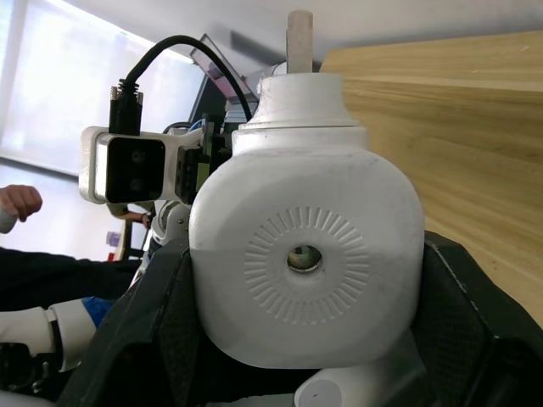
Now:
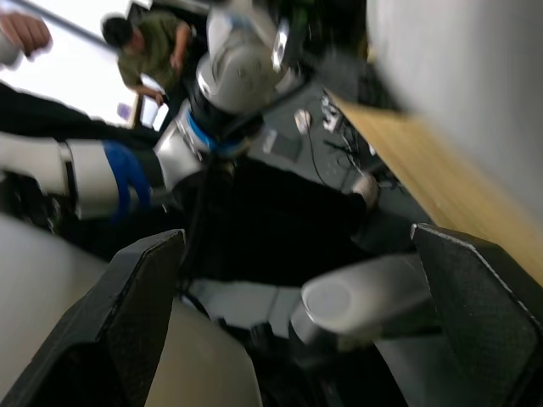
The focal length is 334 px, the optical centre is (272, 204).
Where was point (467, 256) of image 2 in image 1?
on the gripper
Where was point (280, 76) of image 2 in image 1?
hidden
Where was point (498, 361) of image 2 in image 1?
on the gripper
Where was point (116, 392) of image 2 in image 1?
on the gripper
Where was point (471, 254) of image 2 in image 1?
on the gripper
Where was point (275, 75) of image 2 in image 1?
hidden
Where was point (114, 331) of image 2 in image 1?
on the gripper
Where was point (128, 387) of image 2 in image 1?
on the gripper
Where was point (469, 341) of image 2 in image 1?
on the gripper
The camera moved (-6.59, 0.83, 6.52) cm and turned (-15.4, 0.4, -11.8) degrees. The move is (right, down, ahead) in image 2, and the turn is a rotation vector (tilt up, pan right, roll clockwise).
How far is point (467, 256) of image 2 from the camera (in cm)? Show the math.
Match in image 1: it moves with the camera, so can't triangulate
Depth ≈ 7.5 cm
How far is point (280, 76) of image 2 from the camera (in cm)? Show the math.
Match in image 1: hidden, so can't triangulate
Depth ≈ 23.6 cm
